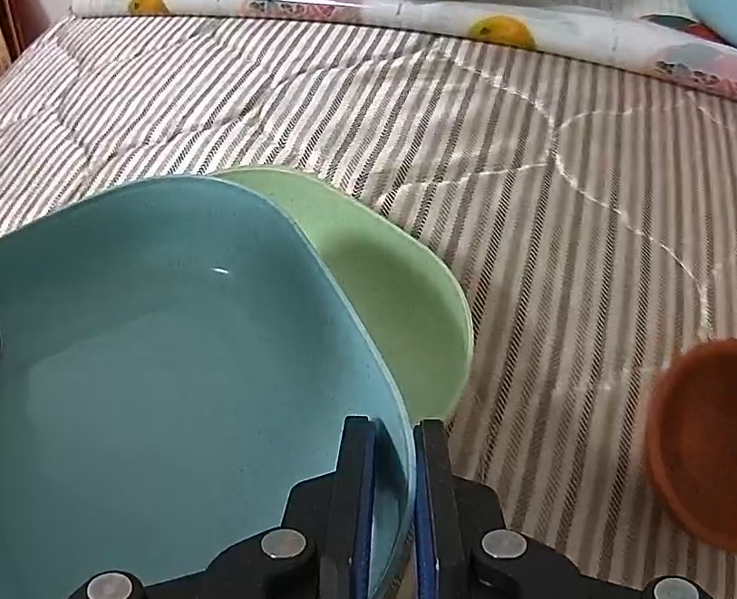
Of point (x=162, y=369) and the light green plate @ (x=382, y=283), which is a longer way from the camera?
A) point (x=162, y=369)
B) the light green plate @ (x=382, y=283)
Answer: B) the light green plate @ (x=382, y=283)
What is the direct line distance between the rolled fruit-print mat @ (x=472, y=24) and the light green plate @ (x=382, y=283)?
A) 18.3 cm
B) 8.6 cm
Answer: A) 18.3 cm
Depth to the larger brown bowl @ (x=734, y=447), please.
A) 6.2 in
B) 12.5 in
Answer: A) 6.2 in
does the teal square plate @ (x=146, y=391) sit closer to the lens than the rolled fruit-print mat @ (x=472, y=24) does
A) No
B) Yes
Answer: B) Yes
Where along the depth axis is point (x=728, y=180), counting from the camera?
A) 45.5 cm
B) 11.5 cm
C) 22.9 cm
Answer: C) 22.9 cm
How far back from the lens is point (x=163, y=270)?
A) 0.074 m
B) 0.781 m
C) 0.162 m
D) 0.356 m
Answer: C) 0.162 m
